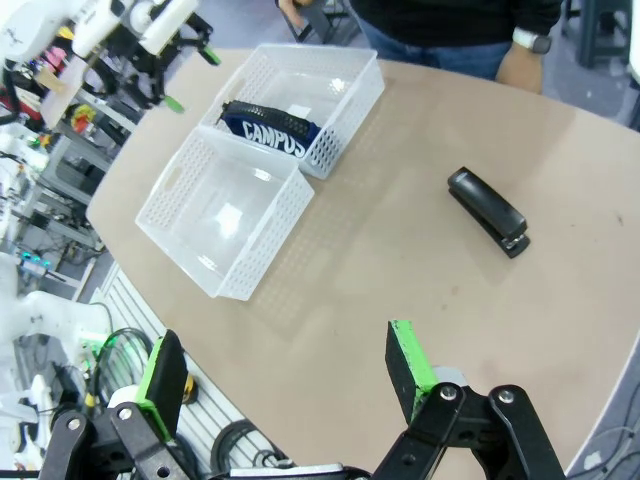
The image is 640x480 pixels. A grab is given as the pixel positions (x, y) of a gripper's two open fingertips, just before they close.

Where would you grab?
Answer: [[471, 228], [501, 191]]

